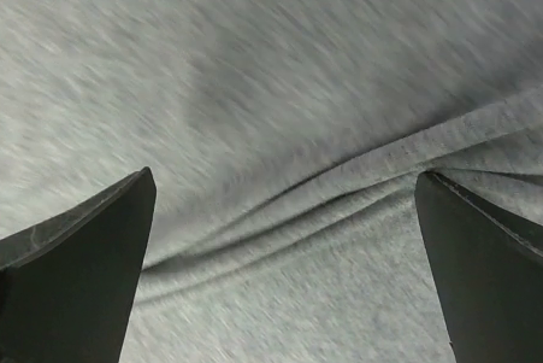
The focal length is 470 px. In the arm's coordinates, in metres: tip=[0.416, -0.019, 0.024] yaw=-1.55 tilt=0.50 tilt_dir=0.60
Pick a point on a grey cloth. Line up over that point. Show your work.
Grey cloth: at (296, 21)
Spot straight below the gripper: (296, 162)
Error right in the picture: about 0.000 m
Error up in the picture: about 0.049 m
Picture right, in the arm's axes = (cos(yaw), sin(yaw)) = (cos(-1.55), sin(-1.55)) = (0.021, -1.000)
Picture up, in the arm's axes = (-sin(yaw), cos(yaw)) = (1.000, 0.021)
Move = error right * picture right + error up * picture up = 0.000 * (0.021, -1.000) + 0.049 * (1.000, 0.021) = (0.049, 0.001) m
New position = tip + move = (0.416, -0.019) + (0.049, 0.001) = (0.465, -0.018) m
Length of the move = sqrt(0.049^2 + 0.001^2) = 0.049 m
Lined up before the move (within 0.02 m)? 0.049 >= 0.02, so no
